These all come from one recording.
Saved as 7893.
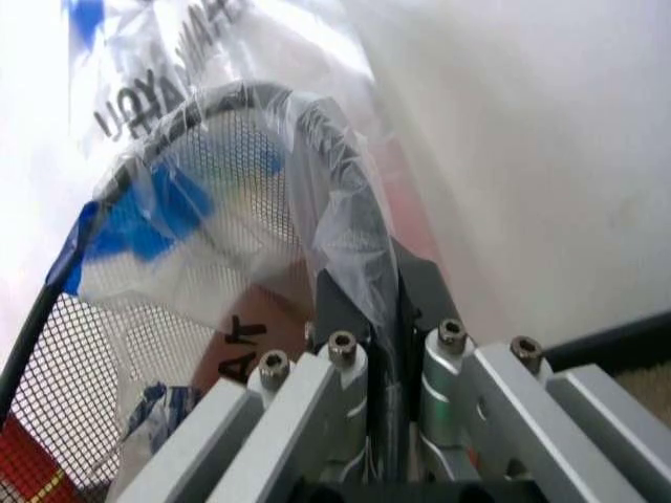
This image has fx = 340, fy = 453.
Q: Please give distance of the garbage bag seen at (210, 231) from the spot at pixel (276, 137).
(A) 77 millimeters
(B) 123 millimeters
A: (A) 77 millimeters
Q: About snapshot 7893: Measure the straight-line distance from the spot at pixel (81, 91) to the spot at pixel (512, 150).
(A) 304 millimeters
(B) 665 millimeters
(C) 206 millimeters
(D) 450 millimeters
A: (D) 450 millimeters
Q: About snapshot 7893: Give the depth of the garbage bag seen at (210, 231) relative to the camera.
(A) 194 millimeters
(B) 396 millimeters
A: (A) 194 millimeters
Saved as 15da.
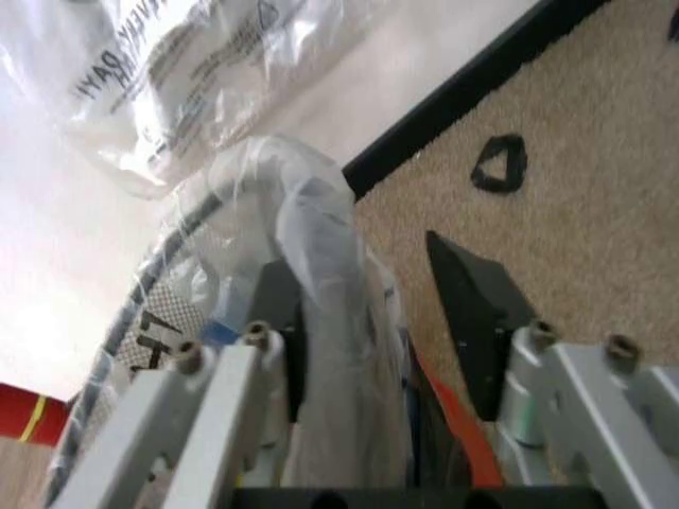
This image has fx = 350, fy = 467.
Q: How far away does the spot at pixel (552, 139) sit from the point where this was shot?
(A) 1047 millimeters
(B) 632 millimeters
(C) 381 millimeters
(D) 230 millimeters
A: (C) 381 millimeters
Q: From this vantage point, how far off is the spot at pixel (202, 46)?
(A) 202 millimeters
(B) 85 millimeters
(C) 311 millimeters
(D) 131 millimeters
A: (C) 311 millimeters
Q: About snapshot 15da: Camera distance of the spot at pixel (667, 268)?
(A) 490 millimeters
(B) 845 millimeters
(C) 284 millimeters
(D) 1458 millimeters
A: (C) 284 millimeters
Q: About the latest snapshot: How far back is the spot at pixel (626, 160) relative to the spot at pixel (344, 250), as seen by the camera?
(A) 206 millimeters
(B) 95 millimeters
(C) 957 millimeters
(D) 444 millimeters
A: (A) 206 millimeters
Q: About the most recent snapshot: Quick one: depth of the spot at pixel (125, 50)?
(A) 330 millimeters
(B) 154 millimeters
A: (A) 330 millimeters
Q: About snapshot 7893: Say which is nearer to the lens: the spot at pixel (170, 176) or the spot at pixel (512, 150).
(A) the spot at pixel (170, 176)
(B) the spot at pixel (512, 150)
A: (A) the spot at pixel (170, 176)
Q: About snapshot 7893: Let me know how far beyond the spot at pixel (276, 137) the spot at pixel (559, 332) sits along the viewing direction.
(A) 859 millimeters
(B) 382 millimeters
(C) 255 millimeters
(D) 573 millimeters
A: (C) 255 millimeters
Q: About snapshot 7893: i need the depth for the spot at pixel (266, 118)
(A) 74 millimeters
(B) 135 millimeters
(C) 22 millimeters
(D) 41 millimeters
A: (B) 135 millimeters
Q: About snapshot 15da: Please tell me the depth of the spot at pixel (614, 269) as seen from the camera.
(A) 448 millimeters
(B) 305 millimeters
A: (B) 305 millimeters
